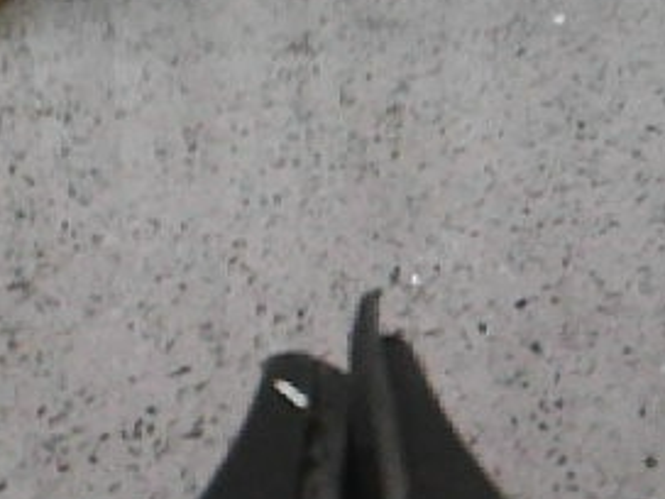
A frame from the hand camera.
the spot at [243, 147] depth (centimeters): 26
the spot at [67, 336] range from camera (centimeters): 22
viewer distance to the spot at [561, 336] (centimeters): 21
camera range to the spot at [392, 478] (centimeters): 9
